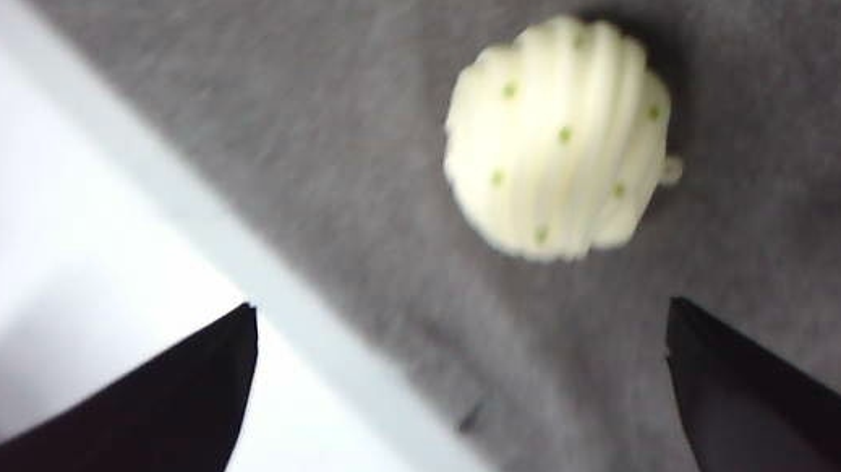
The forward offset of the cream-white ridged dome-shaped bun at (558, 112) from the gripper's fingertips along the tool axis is 0.056 meters.
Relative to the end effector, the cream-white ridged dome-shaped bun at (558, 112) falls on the right.
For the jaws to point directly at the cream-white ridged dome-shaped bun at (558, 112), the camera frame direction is up.
